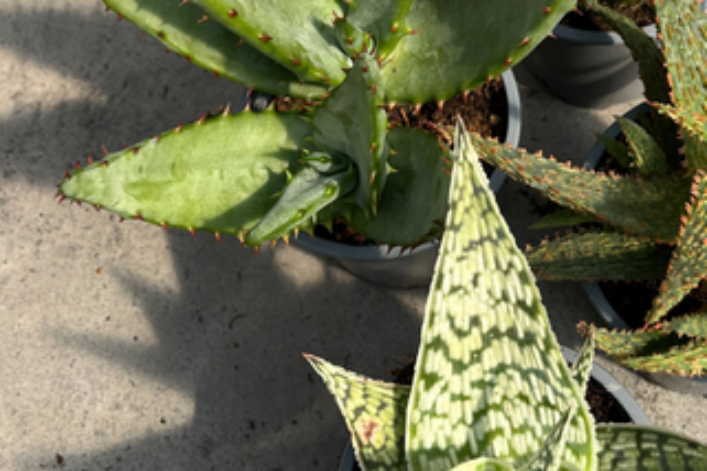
Looking at the thick fleshy leaf seen at (487, 346) and the spot at pixel (366, 218), what sits nearer the lens is the thick fleshy leaf seen at (487, 346).
Seen from the camera, the spot at pixel (56, 93) lies at a depth of 26.0 in.
A straight line from the spot at pixel (131, 269) to the thick fleshy leaf seen at (487, 346) would be 11.8 in long.
